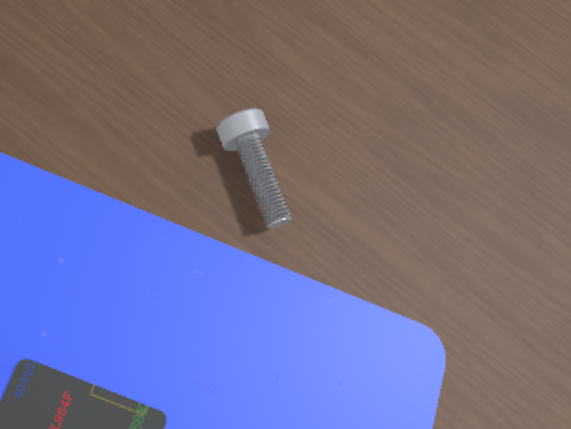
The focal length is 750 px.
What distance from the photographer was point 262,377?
26.9 cm

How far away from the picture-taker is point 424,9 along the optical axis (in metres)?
0.347

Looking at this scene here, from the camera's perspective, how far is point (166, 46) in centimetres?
29.8

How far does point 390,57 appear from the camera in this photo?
33.2 cm

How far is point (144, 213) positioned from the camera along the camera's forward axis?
273mm

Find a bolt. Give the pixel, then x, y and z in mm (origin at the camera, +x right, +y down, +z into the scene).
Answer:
(253, 160), at (-12, -20, 281)

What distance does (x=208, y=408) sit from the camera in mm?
259

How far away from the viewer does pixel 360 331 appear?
0.941 feet

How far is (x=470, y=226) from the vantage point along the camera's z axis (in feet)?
1.043

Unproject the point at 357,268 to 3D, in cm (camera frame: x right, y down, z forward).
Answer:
(2.7, 2.1, 29.5)

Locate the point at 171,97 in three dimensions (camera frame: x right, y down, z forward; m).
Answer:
(-0.045, -0.046, 0.292)
